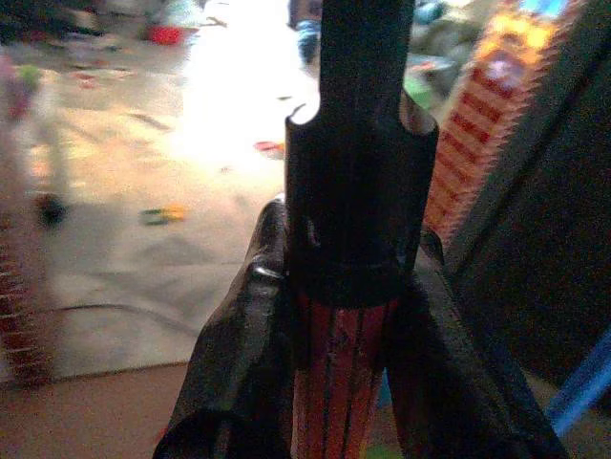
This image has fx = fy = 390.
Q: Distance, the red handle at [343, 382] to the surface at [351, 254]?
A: ~3.3 cm
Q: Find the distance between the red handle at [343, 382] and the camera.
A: ~8.0 cm
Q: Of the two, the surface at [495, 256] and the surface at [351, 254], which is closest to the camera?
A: the surface at [351, 254]
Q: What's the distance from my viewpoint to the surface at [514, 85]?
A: ~73.9 cm
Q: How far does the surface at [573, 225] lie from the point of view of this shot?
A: ~84.4 cm
